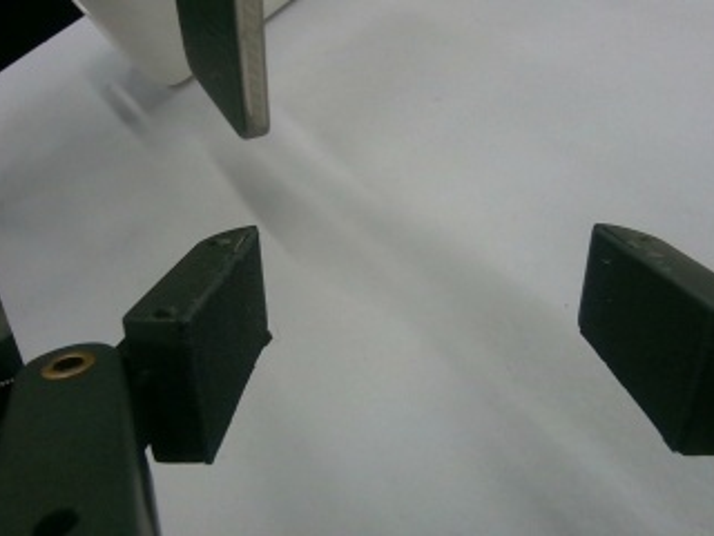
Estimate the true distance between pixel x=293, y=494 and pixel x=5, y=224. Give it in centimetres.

Around 28.7 cm.

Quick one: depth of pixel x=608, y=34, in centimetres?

Maybe 24.3 cm.

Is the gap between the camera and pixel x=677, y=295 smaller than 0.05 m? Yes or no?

No

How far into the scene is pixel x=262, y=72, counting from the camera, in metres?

It's about 0.177 m away.

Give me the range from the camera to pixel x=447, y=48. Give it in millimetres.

That's 279 mm.

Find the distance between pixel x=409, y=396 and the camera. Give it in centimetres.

About 17.8 cm.

